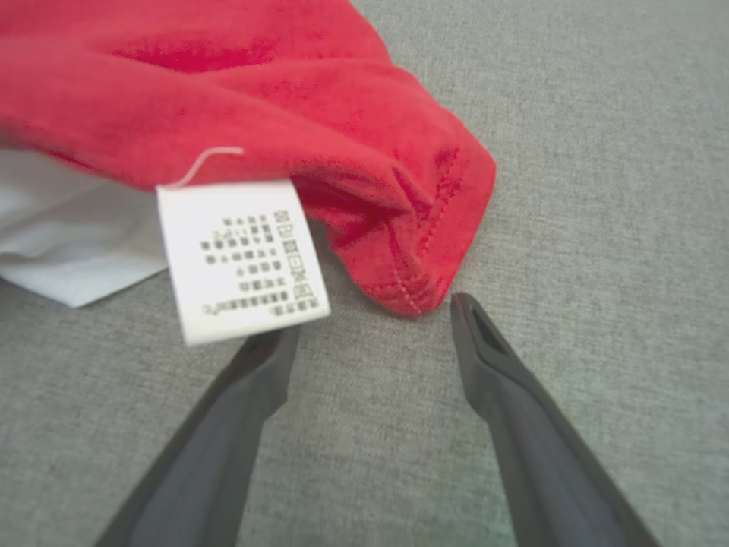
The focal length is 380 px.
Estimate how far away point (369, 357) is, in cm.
10.3
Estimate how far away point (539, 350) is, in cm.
10.3
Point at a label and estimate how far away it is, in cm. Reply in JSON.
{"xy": [244, 270], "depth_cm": 6.8}
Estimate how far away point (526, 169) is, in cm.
13.3
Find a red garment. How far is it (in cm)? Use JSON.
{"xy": [127, 84], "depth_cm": 6.9}
